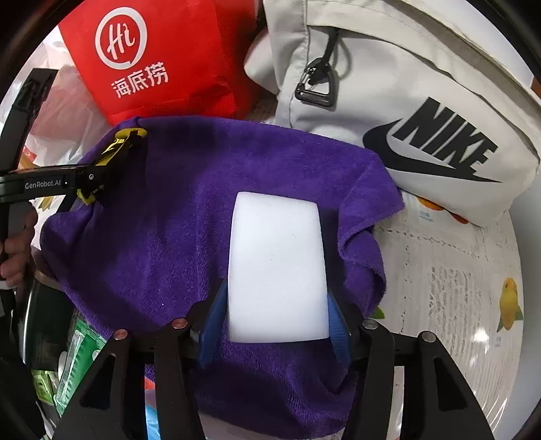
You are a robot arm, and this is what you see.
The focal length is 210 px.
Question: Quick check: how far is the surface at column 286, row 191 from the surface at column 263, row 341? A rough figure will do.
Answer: It comes to 116 mm.

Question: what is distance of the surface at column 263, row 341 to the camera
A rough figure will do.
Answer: About 93 mm.

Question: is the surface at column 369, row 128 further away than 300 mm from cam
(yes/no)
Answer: No

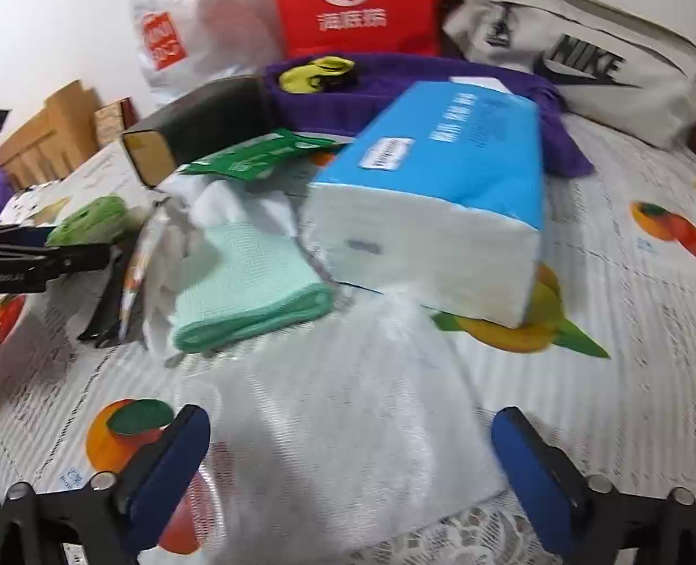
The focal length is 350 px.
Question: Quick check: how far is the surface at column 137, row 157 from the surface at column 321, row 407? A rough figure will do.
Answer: It comes to 273 mm.

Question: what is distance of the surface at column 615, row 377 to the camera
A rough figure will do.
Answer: About 111 mm.

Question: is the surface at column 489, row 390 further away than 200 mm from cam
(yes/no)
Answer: No

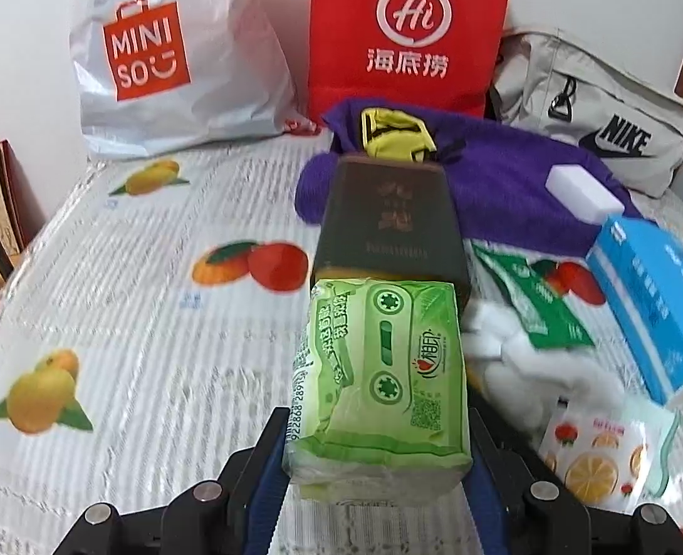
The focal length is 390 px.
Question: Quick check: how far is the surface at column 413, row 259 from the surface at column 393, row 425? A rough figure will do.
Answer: It comes to 106 mm.

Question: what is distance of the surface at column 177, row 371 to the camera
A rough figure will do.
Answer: About 204 mm.

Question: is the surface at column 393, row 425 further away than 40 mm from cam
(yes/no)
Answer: Yes

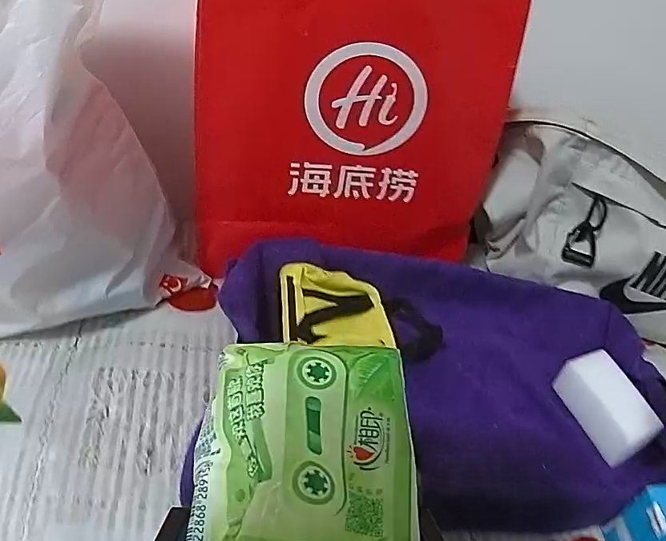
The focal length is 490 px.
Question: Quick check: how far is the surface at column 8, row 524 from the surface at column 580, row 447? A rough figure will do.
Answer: It comes to 366 mm.

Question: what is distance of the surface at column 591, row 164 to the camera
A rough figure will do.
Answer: About 378 mm.

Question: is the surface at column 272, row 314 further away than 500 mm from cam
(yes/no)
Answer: No

